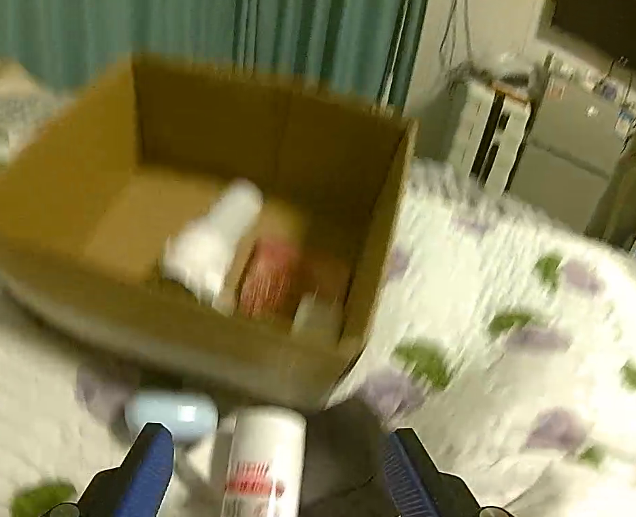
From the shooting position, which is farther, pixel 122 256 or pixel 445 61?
pixel 445 61

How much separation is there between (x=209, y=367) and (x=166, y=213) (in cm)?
17.0

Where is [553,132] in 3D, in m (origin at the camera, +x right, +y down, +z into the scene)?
(0.919, -0.522, 1.411)

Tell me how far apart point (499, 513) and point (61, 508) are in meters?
0.088

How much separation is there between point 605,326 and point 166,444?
34.1 cm

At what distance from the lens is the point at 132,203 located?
327mm

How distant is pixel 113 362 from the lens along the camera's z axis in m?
0.233

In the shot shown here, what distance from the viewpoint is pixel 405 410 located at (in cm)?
24.5

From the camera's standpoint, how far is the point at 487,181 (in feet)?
5.247

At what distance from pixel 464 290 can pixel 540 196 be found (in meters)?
1.513

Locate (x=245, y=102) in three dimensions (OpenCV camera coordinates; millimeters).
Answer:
(-51, -118, 295)

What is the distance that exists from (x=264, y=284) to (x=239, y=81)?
150 mm

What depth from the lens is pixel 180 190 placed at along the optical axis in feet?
1.124

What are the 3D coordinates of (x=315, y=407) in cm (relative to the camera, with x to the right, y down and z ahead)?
(0.0, 7.7, 21.0)

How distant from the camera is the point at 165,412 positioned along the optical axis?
18.8cm

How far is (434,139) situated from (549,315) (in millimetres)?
1868

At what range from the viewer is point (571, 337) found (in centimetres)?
27.1

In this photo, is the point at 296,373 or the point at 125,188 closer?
the point at 296,373

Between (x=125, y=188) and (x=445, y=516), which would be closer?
(x=445, y=516)

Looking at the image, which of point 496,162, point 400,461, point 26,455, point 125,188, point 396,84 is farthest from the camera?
point 396,84

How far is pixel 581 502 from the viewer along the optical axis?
164 millimetres

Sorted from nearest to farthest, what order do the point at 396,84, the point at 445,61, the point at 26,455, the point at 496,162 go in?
the point at 26,455, the point at 496,162, the point at 445,61, the point at 396,84

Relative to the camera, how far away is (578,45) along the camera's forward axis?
146.8 cm
